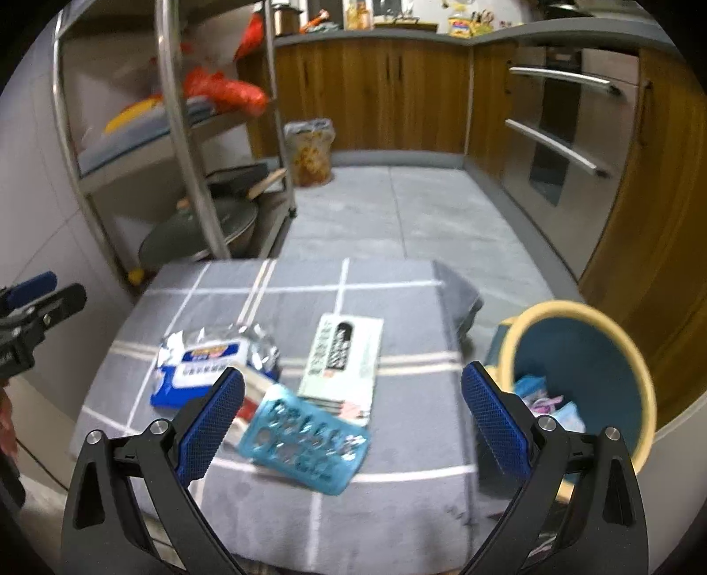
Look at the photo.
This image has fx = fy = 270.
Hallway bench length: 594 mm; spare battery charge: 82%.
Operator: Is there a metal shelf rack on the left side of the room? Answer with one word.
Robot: Yes
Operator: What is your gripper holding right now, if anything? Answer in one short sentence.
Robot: The gripper isn't holding anything; its jaws are open.
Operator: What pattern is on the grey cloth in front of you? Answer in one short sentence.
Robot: The grey cloth has a plaid pattern of crossing light stripes.
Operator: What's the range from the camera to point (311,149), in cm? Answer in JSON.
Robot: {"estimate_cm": 110.2}
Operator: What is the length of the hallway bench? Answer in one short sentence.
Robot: The hallway bench is 594 mm long.
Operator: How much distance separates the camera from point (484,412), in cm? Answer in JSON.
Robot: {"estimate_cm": 8.2}
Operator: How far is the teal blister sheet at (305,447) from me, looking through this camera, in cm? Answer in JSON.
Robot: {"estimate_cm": 19.7}
